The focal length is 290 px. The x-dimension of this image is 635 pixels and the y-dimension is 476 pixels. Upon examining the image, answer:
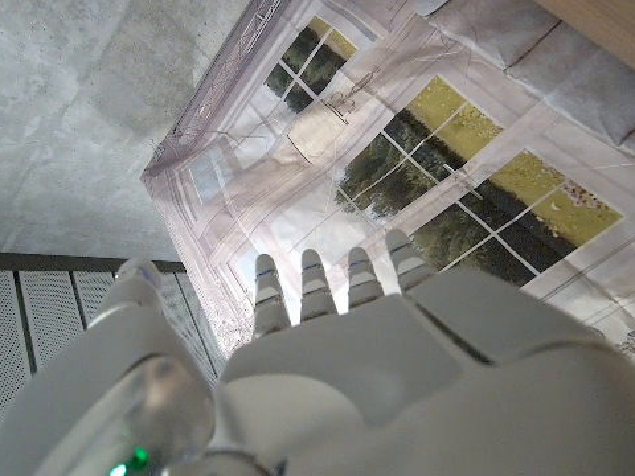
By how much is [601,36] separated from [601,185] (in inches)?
7.87

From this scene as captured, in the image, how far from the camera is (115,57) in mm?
778

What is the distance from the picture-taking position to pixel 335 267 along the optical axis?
0.55m

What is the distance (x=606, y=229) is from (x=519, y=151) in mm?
152

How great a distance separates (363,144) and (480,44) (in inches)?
9.59

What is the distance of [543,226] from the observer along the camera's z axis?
1.588 feet

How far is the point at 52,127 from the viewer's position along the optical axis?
31.35 inches

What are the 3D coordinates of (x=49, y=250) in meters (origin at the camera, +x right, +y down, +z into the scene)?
(-1.152, 0.049, 1.108)

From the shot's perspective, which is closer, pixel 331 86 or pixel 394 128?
pixel 394 128

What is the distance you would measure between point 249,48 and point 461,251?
730 millimetres

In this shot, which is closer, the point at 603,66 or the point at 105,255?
the point at 603,66

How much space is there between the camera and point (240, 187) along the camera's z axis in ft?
2.32

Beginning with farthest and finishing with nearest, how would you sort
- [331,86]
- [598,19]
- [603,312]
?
[331,86]
[598,19]
[603,312]

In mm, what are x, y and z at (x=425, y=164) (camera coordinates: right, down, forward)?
(189, -121, 571)

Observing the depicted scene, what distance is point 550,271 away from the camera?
1.511ft

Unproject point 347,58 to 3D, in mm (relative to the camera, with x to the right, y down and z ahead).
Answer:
(61, -371, 691)

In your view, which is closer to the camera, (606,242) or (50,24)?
(606,242)

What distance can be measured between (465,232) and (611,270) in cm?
16.8

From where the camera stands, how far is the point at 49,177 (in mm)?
896

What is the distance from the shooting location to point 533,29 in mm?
553

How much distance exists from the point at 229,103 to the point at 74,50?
42.0 cm

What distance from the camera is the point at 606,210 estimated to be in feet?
1.54

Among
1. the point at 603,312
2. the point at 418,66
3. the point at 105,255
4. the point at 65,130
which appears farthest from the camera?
the point at 105,255
